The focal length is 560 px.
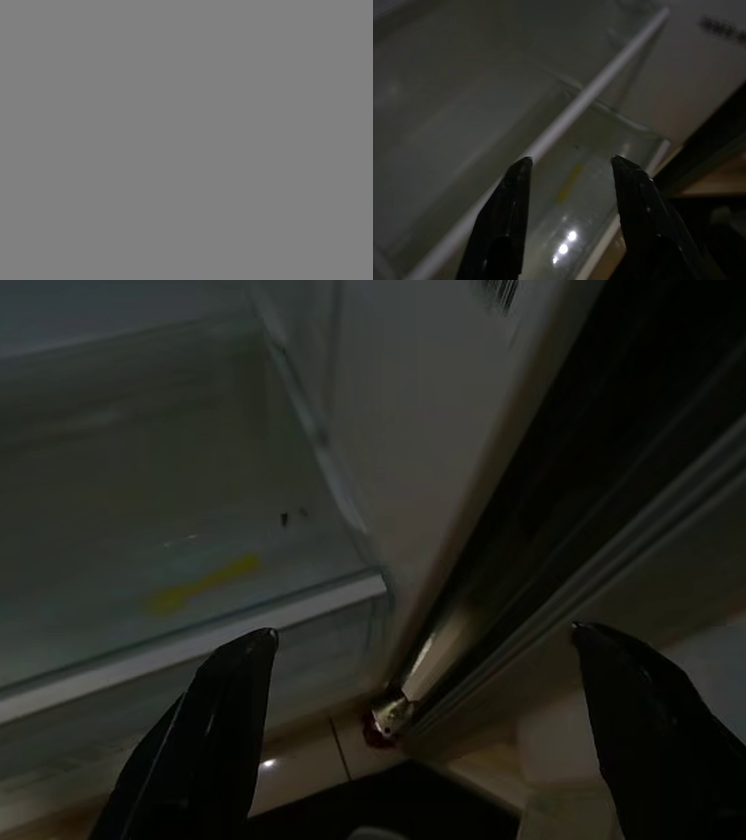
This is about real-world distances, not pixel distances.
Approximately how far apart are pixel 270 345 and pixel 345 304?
17.9cm

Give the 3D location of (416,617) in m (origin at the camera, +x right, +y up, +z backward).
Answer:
(0.027, -0.035, -0.346)

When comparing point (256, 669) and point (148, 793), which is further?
point (256, 669)

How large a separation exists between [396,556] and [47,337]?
337 mm

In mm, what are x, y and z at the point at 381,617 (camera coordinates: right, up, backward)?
(6, -39, -379)

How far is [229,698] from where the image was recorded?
3.29 inches

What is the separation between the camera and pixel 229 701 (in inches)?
3.29

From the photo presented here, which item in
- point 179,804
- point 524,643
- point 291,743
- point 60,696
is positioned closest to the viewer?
point 179,804

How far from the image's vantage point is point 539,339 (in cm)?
12.3

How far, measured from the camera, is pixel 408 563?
31.1 cm

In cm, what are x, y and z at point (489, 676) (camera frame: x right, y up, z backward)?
(5.5, -5.5, -26.7)

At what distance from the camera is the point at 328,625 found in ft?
1.160

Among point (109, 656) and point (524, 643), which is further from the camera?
point (109, 656)

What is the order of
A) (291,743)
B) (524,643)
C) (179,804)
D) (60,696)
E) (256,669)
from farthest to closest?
(291,743) → (60,696) → (524,643) → (256,669) → (179,804)

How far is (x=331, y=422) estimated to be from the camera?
0.343 metres

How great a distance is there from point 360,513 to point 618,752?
0.276 metres

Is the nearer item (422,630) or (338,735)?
(422,630)

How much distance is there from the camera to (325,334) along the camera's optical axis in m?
0.291

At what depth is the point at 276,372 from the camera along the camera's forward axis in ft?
1.352

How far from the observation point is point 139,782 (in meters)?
0.070

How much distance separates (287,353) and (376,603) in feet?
0.598

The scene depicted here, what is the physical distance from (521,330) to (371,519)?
0.727 feet
